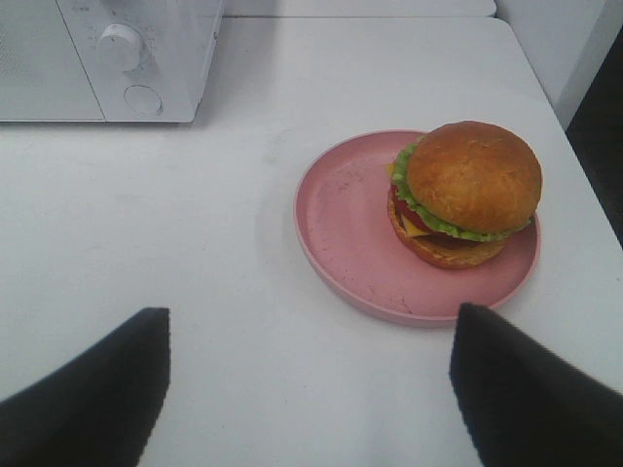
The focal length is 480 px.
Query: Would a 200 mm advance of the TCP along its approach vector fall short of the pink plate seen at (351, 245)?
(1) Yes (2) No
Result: 1
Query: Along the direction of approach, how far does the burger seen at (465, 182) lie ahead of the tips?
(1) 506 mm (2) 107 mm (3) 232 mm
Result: 3
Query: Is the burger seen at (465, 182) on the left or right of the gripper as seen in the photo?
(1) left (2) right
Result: 2
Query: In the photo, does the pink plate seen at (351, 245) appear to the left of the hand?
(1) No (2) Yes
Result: 1
